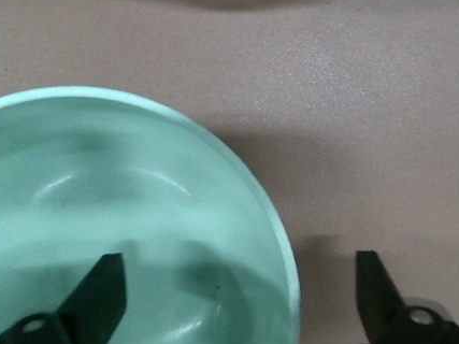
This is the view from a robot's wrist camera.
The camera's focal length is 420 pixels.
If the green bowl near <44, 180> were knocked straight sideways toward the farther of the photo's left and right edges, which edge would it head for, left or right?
right
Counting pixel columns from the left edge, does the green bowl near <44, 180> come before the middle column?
yes
